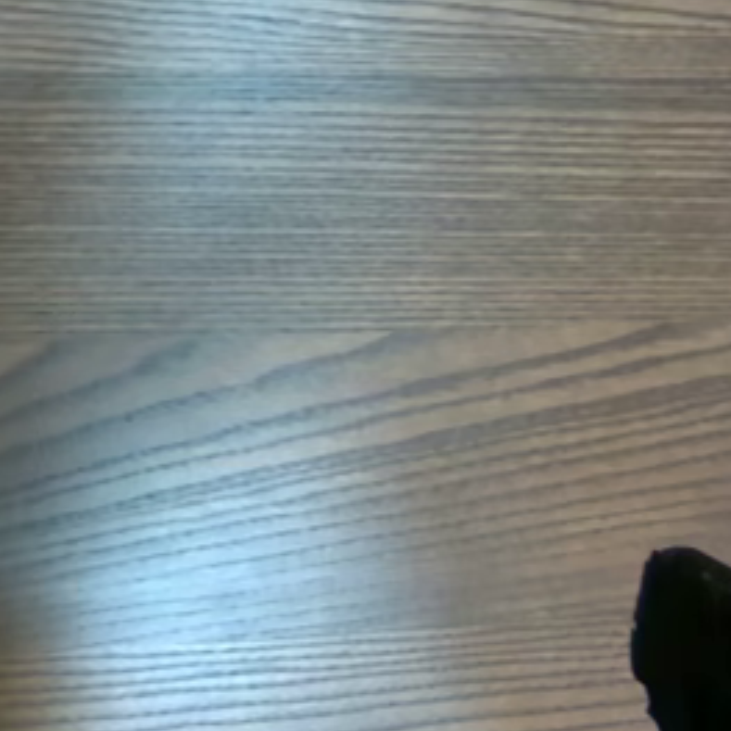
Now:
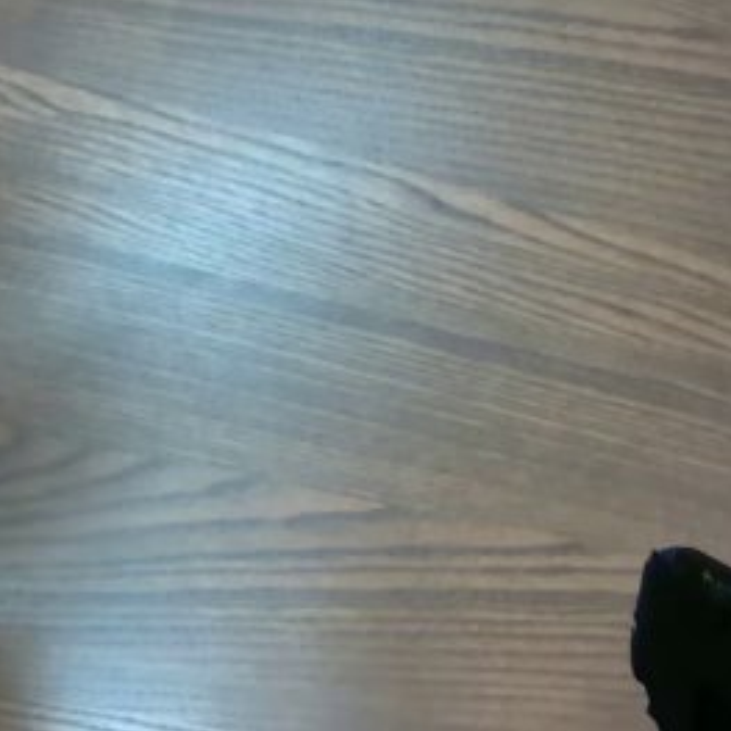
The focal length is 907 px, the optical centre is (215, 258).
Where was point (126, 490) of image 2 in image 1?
[26, 392]
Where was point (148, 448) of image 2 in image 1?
[41, 332]
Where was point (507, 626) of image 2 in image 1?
[581, 449]
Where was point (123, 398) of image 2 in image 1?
out of view
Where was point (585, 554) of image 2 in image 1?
[677, 336]
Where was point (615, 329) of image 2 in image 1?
[685, 14]
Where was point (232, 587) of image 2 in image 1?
[200, 480]
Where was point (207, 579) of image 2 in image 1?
[164, 477]
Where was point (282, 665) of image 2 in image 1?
[289, 557]
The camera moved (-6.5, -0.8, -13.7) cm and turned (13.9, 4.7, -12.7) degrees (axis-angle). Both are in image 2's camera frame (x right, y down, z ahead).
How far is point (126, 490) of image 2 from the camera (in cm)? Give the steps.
Match in image 1: (26, 392)
Lens distortion: small
With the camera's turn undone = (26, 392) rotated by (-13.9, -4.7, 12.7) degrees = (-121, 575)
Shift in x = -121 - 126 = -247 px
Pixels from centre = -121 - 215 = -336 px
Depth = (focal length × move right - pixels from centre × move ahead) / shift = (907 × (-6.5) - (-336) × (-13.7)) / (-247) = (-5895.5 - 4603.2) / (-247) = -10498.7 / (-247) = 42.5 cm
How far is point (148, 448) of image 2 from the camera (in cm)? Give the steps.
Match in image 1: (41, 332)
Lens distortion: small
With the camera's turn undone = (41, 332) rotated by (-13.9, -4.7, 12.7) degrees = (-86, 512)
Shift in x = -86 - 148 = -234 px
Pixels from centre = -86 - 215 = -301 px
Depth = (focal length × move right - pixels from centre × move ahead) / shift = (907 × (-6.5) - (-301) × (-13.7)) / (-234) = (-5895.5 - 4123.7) / (-234) = -10019.2 / (-234) = 42.8 cm
